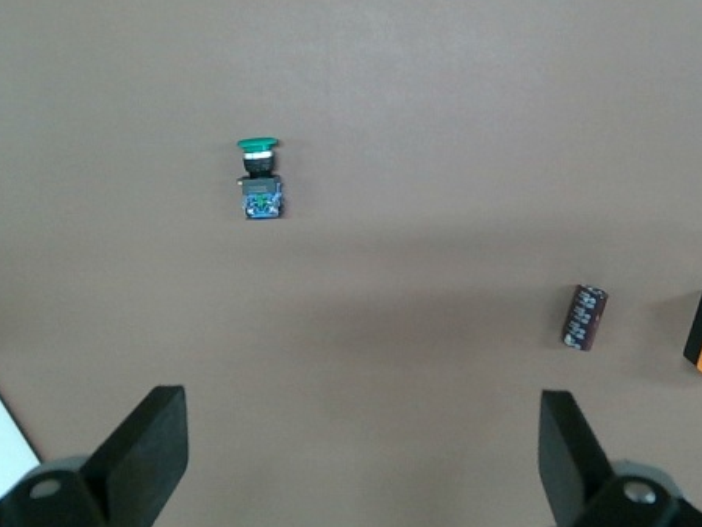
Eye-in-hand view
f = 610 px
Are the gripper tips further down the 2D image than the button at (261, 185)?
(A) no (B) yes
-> (B) yes
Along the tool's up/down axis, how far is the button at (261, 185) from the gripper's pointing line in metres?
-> Up by 0.010 m
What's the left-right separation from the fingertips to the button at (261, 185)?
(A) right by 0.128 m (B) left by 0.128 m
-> (B) left by 0.128 m
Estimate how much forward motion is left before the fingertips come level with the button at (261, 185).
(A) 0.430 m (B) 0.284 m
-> (A) 0.430 m
